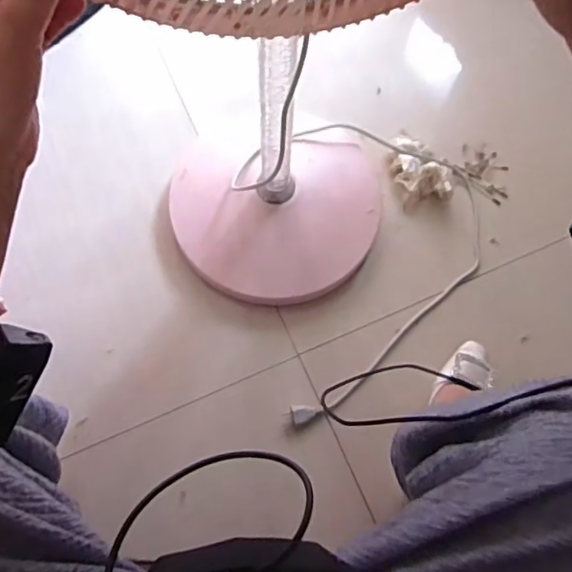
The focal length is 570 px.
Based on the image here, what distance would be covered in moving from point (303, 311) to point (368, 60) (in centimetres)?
49.6

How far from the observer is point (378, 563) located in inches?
18.34

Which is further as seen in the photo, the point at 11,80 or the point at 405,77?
the point at 405,77

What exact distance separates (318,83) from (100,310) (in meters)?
0.551

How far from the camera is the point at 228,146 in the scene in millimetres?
931

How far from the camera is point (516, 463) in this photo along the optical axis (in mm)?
412

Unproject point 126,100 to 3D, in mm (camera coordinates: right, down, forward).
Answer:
(-290, -336, 1020)

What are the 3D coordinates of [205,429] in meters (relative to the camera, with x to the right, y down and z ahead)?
(-0.118, 0.210, 0.840)

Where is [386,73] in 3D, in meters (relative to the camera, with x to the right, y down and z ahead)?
(0.185, -0.392, 1.038)

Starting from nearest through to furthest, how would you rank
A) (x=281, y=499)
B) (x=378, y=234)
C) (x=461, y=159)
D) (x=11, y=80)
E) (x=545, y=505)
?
(x=11, y=80)
(x=545, y=505)
(x=281, y=499)
(x=378, y=234)
(x=461, y=159)

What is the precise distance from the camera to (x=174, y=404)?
0.847 meters

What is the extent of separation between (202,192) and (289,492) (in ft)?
1.529

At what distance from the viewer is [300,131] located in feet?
3.118

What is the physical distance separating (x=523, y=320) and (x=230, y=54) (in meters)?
0.689

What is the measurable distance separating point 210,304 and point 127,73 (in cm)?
48.9

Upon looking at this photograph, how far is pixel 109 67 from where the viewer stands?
41.60 inches

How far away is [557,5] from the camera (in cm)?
27.6

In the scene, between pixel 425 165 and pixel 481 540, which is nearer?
pixel 481 540

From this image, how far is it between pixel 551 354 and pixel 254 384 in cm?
46.4

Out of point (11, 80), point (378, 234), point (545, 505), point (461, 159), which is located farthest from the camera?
point (461, 159)

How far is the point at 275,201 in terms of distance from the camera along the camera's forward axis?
2.863 ft

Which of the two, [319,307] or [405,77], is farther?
[405,77]

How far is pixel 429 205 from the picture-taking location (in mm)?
955
